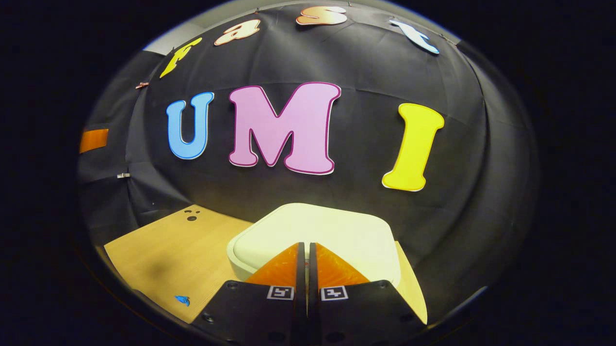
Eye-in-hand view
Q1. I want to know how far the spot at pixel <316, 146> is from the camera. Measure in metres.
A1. 0.421 metres

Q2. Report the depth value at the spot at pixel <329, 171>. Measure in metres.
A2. 0.440 metres

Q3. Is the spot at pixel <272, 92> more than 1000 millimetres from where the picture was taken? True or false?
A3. False

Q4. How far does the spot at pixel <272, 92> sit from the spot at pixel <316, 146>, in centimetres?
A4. 22.5 centimetres

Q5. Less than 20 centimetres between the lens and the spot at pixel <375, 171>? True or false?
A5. False

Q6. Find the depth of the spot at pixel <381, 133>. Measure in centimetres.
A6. 37.4 centimetres

